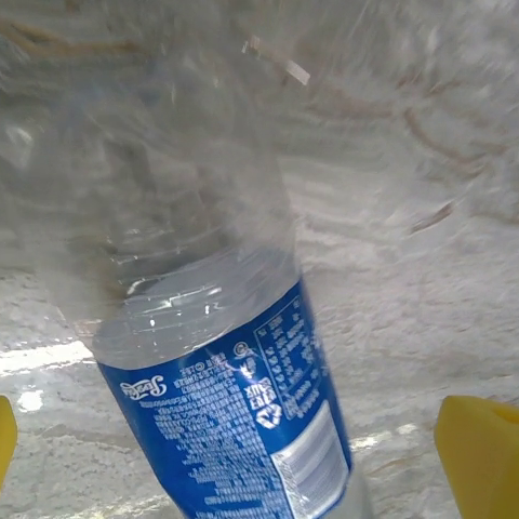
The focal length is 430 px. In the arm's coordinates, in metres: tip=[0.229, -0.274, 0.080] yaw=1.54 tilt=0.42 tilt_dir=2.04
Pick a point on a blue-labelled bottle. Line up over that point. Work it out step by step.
Blue-labelled bottle: pixel (142, 181)
Going straight down, the gripper lands at: (205, 390)
Offset right in the image ≈ -0.003 m
Offset up in the image ≈ 0.048 m
Image right, in the arm's axes = (cos(yaw), sin(yaw)) = (cos(1.54), sin(1.54)) = (0.031, 1.000)
Image up, in the arm's axes = (-sin(yaw), cos(yaw)) = (-1.000, 0.031)
Move = offset right * image right + offset up * image up = -0.003 * (0.031, 1.000) + 0.048 * (-1.000, 0.031) = (-0.048, -0.002) m
Target = tip + move = (0.229, -0.274) + (-0.048, -0.002) = (0.181, -0.276) m
Length of the move = sqrt((-0.048)^2 + (-0.002)^2) = 0.048 m
Lined up already (within 0.02 m)? 0.048 >= 0.02, so no
